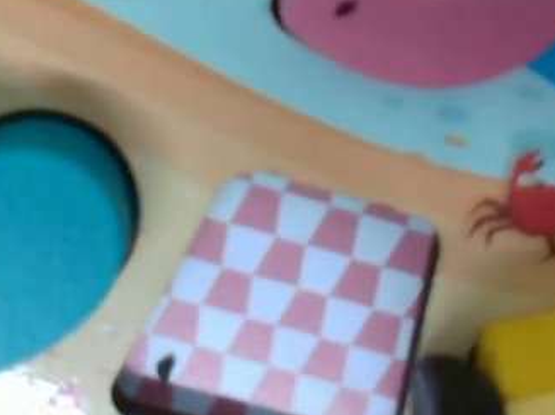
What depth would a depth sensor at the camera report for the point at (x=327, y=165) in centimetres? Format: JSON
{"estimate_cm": 10.6}
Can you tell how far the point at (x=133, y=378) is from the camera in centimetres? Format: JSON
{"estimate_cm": 11.8}
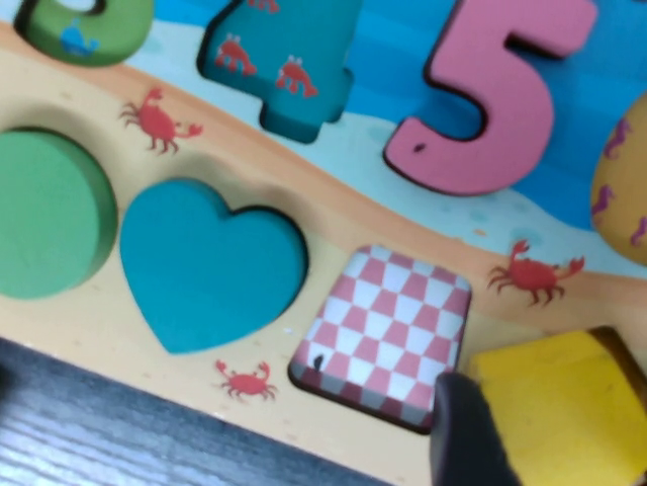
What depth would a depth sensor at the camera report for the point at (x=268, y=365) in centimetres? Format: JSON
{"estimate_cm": 12.5}
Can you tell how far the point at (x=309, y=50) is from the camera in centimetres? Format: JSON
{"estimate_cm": 11.4}
